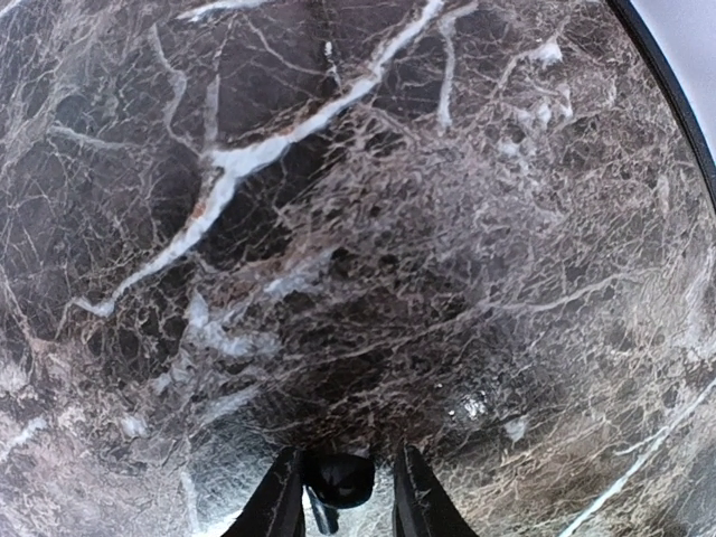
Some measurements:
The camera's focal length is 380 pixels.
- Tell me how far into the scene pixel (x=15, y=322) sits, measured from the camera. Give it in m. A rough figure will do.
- 0.09 m.
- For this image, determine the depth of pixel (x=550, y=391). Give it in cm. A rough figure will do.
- 9 cm.
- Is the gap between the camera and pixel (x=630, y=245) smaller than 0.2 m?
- Yes.
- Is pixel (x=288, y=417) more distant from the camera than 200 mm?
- No.
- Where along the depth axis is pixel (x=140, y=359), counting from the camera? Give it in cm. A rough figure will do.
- 9 cm.
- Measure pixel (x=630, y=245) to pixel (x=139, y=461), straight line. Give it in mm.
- 161 mm.
